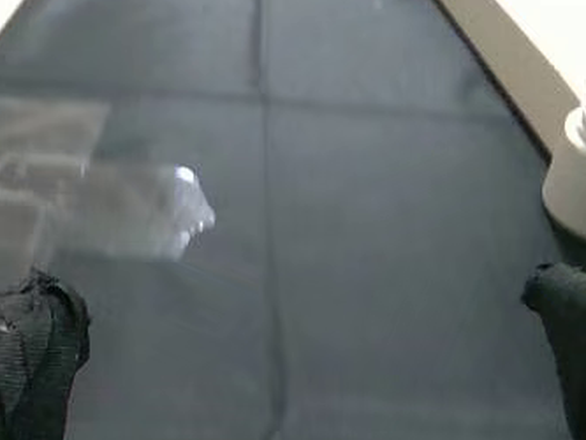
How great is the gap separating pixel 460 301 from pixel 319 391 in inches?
2.54

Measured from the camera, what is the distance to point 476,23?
1.340 ft

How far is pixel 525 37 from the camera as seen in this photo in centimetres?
35.2

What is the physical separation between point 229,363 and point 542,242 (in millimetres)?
134

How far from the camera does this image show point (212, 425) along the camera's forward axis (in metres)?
0.186

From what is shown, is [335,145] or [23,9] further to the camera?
[23,9]

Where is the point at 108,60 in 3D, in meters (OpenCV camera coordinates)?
(-0.091, -0.079, 0.350)

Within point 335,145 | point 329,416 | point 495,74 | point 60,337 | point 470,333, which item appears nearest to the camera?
point 60,337

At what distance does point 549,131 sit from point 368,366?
0.166 m

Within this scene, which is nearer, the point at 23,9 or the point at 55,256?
the point at 55,256

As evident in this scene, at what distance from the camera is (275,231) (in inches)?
10.07

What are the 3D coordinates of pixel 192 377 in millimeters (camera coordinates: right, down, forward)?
(-28, 44, 197)

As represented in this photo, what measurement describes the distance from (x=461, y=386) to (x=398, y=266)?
0.176ft

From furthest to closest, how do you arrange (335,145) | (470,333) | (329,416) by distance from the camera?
(335,145)
(470,333)
(329,416)

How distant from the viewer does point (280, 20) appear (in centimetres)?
41.6

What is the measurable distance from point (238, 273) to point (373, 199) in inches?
2.80

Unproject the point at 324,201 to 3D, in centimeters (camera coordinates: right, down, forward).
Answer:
(1.2, -0.7, 27.5)

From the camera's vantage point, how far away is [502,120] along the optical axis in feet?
1.135

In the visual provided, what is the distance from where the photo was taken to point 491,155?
0.318 meters

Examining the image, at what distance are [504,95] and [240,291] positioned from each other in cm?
20.5

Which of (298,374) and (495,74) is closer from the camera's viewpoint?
(298,374)

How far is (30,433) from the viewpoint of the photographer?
0.077 m

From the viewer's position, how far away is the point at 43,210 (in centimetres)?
24.9
